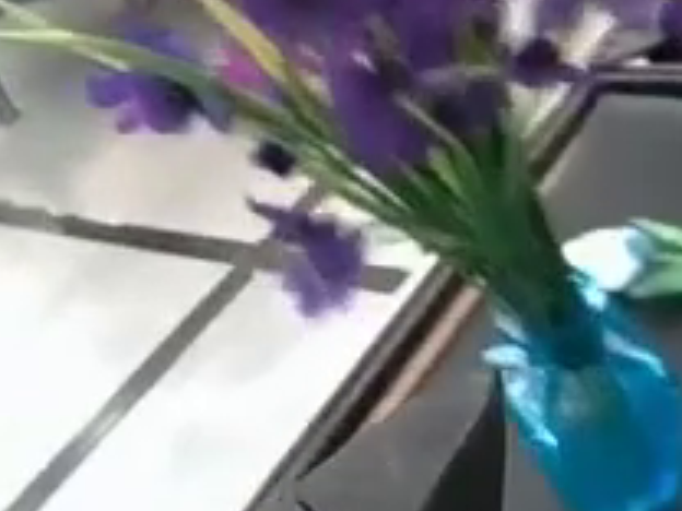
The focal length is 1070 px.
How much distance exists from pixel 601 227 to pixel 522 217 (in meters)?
0.309

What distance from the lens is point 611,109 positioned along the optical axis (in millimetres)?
746

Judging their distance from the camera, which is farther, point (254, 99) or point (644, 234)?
point (644, 234)

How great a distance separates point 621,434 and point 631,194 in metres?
0.271

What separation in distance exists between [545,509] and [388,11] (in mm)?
319

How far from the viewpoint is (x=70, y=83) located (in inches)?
142.12

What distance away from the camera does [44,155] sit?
3.267 m

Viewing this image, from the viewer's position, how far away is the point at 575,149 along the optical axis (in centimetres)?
72.7

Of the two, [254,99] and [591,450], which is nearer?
[254,99]

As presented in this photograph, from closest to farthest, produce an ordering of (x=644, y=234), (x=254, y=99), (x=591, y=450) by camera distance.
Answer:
1. (x=254, y=99)
2. (x=591, y=450)
3. (x=644, y=234)

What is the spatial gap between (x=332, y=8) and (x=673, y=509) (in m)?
0.318

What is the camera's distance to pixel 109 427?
2.188m

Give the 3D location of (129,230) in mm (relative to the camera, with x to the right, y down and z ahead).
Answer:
(-493, -61, 2759)

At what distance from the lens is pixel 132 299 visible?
250.9 cm

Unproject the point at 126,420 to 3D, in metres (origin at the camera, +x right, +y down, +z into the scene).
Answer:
(-0.394, 0.316, 2.175)

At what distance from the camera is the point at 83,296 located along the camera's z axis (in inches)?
102.35

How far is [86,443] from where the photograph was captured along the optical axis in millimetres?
2170

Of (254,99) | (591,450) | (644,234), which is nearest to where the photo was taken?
(254,99)

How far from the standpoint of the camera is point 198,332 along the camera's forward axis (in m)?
2.319

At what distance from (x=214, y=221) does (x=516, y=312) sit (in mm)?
2266

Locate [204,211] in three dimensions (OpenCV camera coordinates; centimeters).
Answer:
(-31.1, -10.8, 269.6)

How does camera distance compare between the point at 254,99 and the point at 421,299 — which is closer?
the point at 254,99
